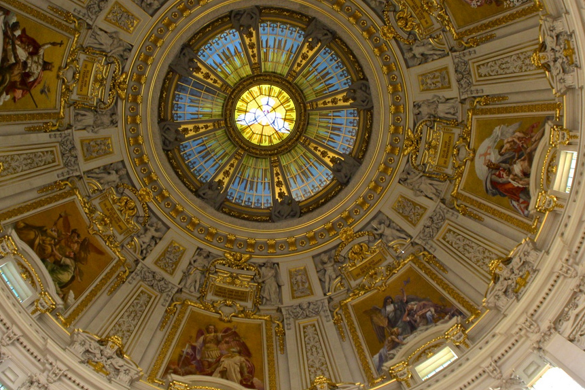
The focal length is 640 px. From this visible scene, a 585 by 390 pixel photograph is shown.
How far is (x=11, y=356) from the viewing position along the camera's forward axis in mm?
23237

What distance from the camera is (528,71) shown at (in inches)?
1117

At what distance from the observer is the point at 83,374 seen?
2496 cm

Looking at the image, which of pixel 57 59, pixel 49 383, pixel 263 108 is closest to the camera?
pixel 49 383

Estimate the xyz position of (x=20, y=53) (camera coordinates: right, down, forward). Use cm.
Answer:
(-1152, -599, 2663)

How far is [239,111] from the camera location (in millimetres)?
35595

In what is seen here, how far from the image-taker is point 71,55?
29.5m

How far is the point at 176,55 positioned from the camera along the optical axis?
1303 inches

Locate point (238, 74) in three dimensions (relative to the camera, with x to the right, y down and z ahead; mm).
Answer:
(-3000, -6661, 35064)

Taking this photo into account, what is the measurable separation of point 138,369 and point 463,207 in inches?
652

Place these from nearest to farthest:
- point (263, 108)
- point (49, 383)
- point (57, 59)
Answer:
1. point (49, 383)
2. point (57, 59)
3. point (263, 108)

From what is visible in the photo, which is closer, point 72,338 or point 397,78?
point 72,338

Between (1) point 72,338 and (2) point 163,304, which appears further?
(2) point 163,304

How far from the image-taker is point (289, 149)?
118 feet

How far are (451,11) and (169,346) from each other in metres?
20.3

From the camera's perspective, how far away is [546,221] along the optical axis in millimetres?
26066

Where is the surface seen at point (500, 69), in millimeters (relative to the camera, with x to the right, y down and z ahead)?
(9538, -5779, 29479)

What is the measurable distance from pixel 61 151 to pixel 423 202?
17.9m

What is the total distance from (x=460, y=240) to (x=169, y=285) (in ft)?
46.9

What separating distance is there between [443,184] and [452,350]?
843 centimetres

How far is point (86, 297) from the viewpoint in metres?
29.2

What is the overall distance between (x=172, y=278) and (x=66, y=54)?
1199 cm
